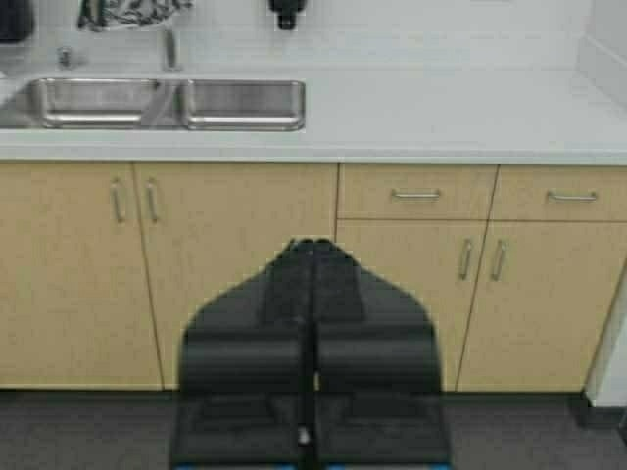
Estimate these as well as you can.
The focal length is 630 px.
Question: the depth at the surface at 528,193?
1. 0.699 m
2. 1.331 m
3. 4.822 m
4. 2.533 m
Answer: 2

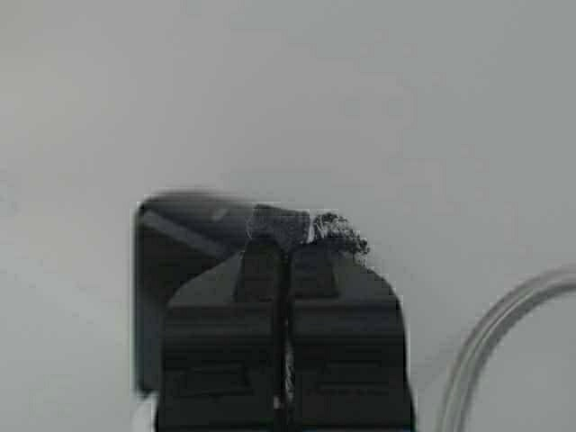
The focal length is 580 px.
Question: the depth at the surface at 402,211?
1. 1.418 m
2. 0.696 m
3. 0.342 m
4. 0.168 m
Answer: 2

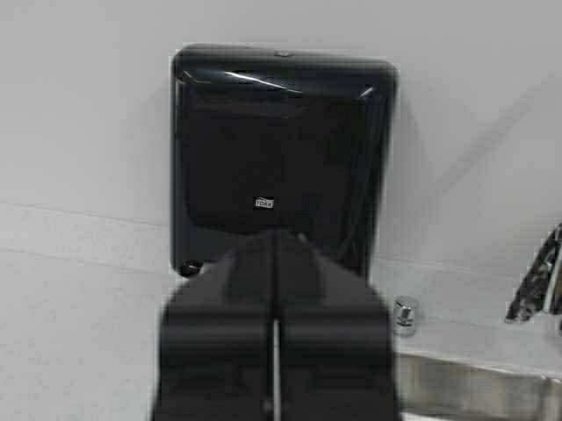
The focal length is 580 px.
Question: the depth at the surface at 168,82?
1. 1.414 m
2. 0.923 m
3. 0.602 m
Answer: 2

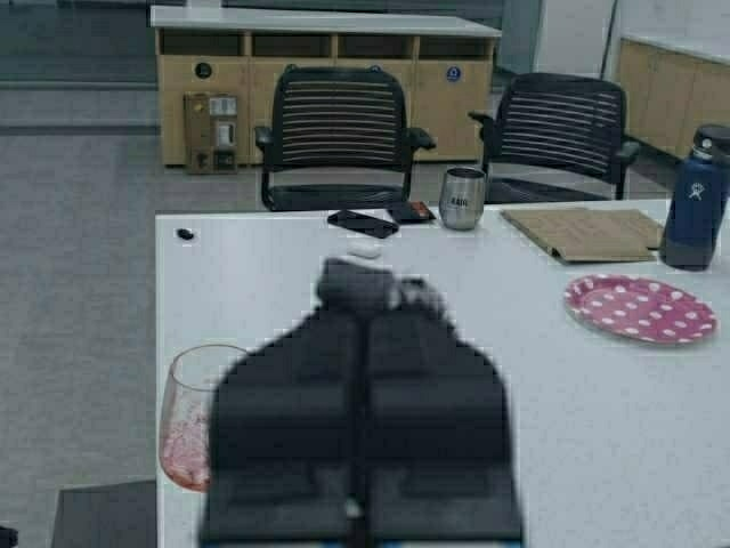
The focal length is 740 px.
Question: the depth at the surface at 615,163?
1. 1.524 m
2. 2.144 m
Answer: 2

